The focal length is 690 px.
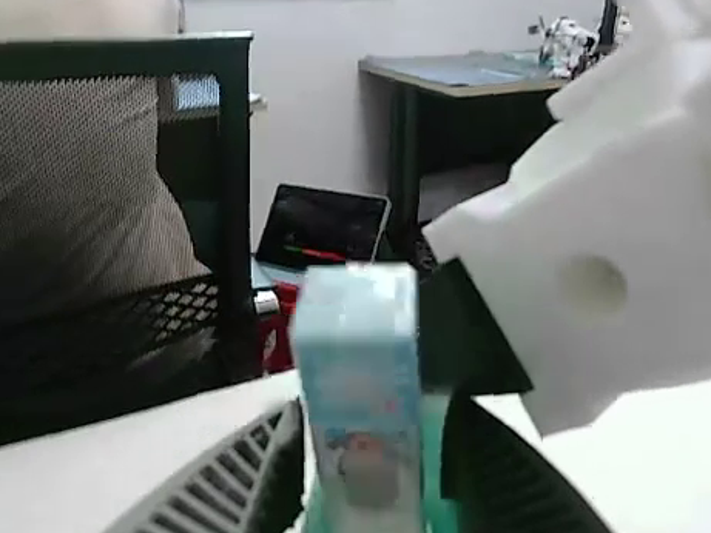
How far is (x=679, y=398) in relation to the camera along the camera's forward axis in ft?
1.634

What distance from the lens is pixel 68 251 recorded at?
26.25 inches

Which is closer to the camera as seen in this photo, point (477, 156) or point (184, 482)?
point (184, 482)

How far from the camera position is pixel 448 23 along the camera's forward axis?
2.463 meters

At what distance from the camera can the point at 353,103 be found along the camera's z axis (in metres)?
2.411

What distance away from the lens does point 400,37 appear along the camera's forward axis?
7.889ft

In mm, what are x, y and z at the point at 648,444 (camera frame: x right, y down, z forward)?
(189, 115, 453)

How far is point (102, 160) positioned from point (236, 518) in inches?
23.60

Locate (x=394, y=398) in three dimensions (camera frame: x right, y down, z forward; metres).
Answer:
(0.006, 0.021, 0.112)

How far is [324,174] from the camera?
246.4 centimetres

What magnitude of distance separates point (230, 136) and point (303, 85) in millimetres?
1743

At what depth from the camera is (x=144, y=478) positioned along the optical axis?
420mm

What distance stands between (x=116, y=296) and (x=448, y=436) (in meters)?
0.643

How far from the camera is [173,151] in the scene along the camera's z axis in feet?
2.200

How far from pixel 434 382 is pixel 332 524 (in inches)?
1.31

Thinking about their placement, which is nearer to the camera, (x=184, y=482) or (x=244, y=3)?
(x=184, y=482)
